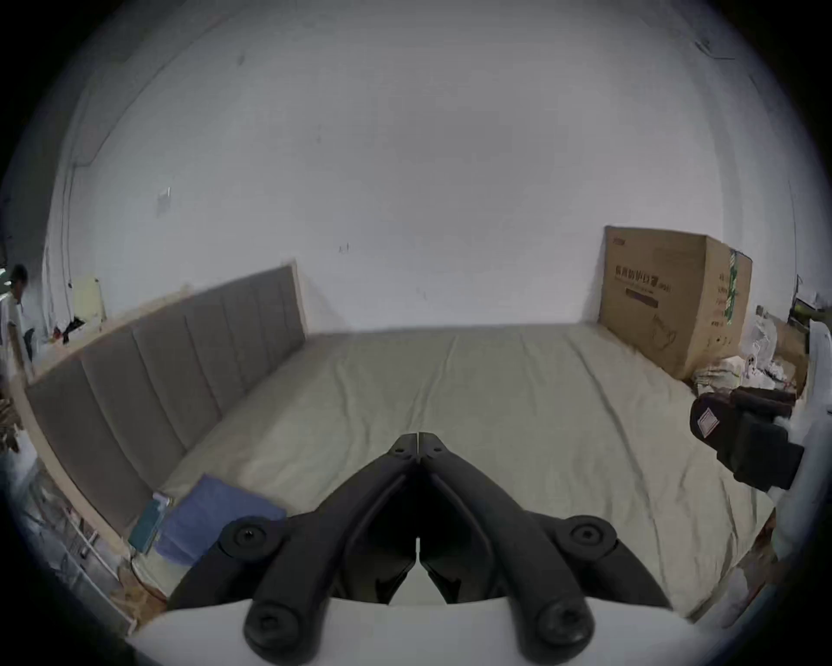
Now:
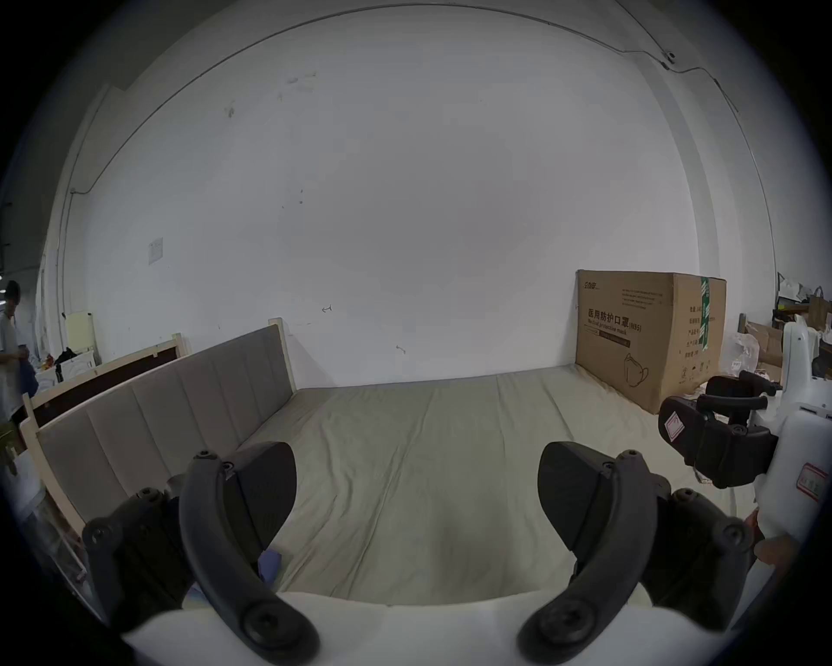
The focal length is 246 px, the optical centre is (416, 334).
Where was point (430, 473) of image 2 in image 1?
[456, 418]
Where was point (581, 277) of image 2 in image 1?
[610, 232]
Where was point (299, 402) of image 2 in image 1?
[312, 346]
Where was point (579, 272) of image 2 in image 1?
[607, 228]
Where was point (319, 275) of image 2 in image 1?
[336, 214]
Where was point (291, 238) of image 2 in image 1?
[307, 177]
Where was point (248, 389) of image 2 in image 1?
[259, 332]
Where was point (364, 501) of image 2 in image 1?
[383, 447]
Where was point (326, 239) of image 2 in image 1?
[345, 178]
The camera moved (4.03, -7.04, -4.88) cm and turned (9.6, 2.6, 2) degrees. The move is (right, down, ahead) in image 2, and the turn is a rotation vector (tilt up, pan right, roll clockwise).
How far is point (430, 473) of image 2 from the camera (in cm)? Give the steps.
In image 1: (456, 418)
Lens distortion: too large to triangulate
Depth ≈ 55.8 cm
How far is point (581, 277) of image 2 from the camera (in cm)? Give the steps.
In image 1: (610, 232)
Lens distortion: too large to triangulate
Depth ≈ 104.1 cm
